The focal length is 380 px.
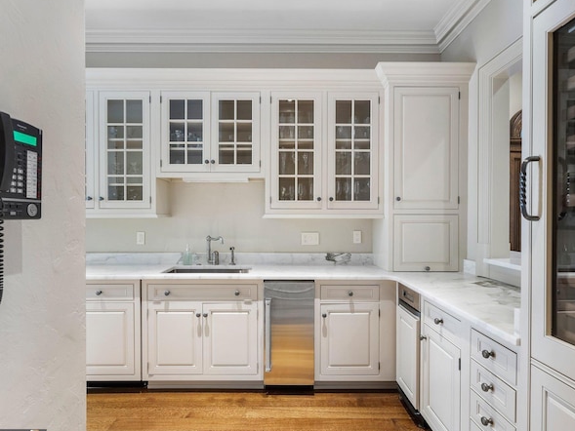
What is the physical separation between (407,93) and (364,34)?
78 cm

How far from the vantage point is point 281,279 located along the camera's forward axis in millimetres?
2762

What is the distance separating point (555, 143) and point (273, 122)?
214 centimetres

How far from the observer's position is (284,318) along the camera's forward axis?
2755mm

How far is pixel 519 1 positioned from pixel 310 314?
2.37 m

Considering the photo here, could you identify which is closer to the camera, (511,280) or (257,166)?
(511,280)

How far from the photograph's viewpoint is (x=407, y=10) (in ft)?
9.75

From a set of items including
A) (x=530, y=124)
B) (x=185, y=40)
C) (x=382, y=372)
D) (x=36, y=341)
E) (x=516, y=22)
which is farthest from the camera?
(x=185, y=40)

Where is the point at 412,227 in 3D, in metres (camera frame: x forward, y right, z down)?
(2.93, 0.96, 0.09)

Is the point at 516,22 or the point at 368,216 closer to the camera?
the point at 516,22

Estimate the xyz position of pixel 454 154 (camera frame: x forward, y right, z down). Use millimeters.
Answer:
(2896, 1262, -460)

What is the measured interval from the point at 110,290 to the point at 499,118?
297cm

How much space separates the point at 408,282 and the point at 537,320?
4.28ft

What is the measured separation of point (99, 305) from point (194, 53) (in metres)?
2.23

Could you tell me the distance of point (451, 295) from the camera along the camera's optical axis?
2092mm

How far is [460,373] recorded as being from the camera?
1.82m

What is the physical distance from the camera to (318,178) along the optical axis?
303 cm

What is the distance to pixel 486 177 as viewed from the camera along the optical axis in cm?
266

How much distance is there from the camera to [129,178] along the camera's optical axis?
3.03 metres

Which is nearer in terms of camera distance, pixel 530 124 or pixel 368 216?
pixel 530 124

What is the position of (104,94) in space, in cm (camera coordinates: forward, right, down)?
(301, -143, -95)

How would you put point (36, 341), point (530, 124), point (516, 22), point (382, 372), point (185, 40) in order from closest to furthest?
point (36, 341)
point (530, 124)
point (516, 22)
point (382, 372)
point (185, 40)

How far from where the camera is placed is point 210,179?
10.1 feet
